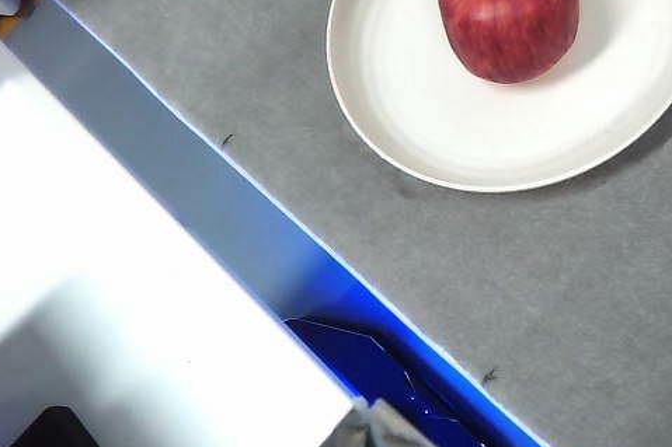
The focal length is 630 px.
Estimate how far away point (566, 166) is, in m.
0.33
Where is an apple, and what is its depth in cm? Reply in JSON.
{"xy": [509, 17], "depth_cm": 30.2}
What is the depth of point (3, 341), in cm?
41.7
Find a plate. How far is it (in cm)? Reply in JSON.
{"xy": [444, 104], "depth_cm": 36.9}
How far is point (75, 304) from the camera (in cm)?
40.7
